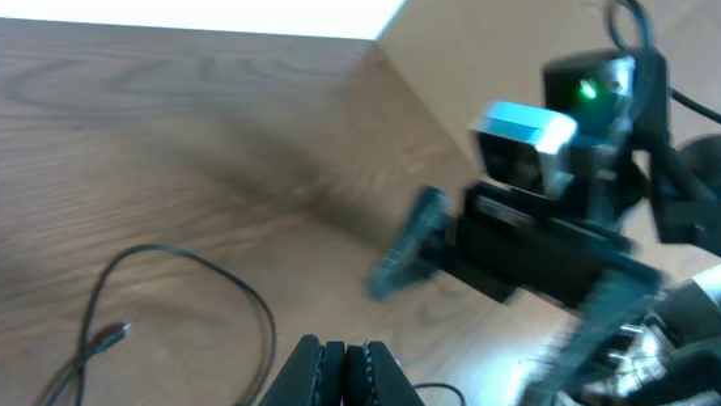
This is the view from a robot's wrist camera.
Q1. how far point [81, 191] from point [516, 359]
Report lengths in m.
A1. About 0.634 m

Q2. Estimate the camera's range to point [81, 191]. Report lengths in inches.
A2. About 15.5 in

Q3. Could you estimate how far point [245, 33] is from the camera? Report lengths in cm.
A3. About 73.5 cm

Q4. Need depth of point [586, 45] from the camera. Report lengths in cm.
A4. About 82.4 cm

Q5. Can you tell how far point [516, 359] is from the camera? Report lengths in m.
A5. About 0.669 m

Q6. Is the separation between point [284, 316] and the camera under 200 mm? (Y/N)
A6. N

